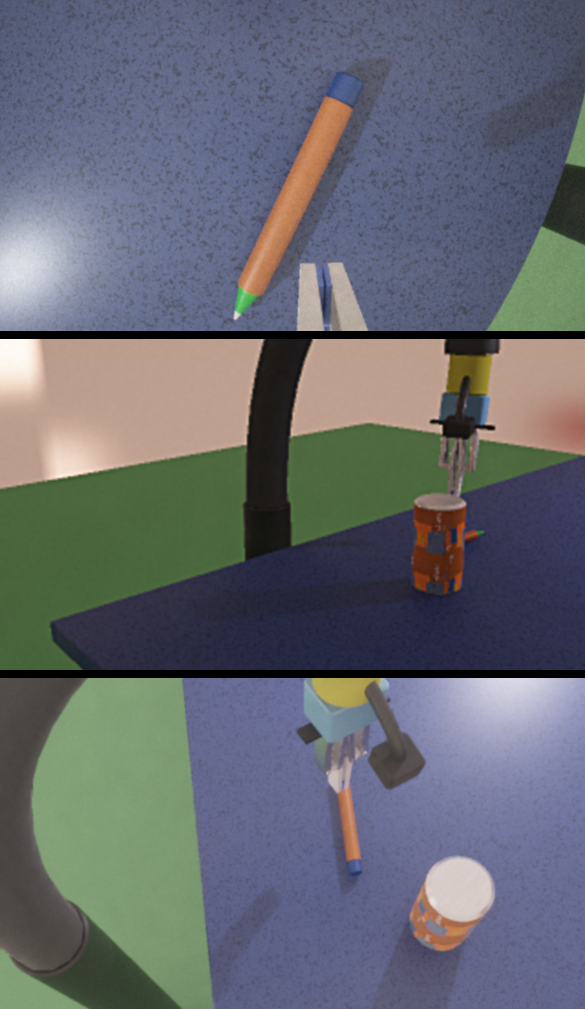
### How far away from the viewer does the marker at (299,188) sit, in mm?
~172 millimetres

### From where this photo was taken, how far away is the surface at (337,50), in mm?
~179 millimetres

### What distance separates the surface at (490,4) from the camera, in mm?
~180 millimetres

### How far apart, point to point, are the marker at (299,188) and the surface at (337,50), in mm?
~77 millimetres

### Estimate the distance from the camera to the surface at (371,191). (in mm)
~190 millimetres

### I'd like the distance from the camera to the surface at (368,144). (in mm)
~187 millimetres

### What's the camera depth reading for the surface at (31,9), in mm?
~161 millimetres

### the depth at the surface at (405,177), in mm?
~191 millimetres

